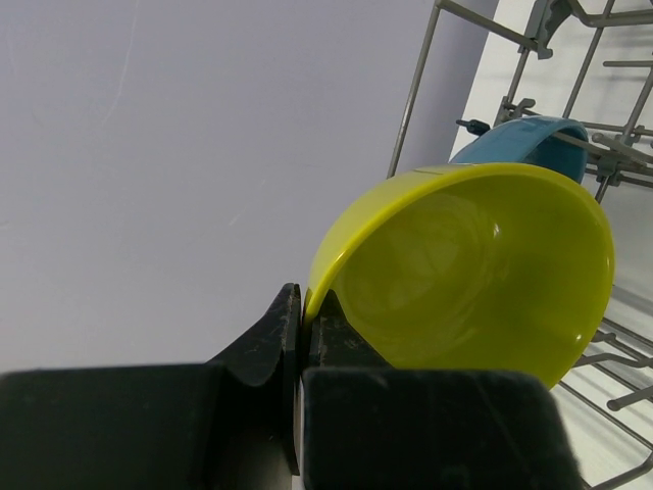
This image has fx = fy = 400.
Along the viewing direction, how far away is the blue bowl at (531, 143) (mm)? Around 182 millimeters
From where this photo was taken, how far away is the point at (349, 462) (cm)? Around 3.0 centimeters
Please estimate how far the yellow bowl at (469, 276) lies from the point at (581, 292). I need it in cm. Around 4.3 centimeters
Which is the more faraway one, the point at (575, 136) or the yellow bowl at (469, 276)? The point at (575, 136)
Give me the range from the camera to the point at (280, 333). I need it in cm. Around 9.7 centimeters
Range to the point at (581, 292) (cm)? Around 14.5 centimeters
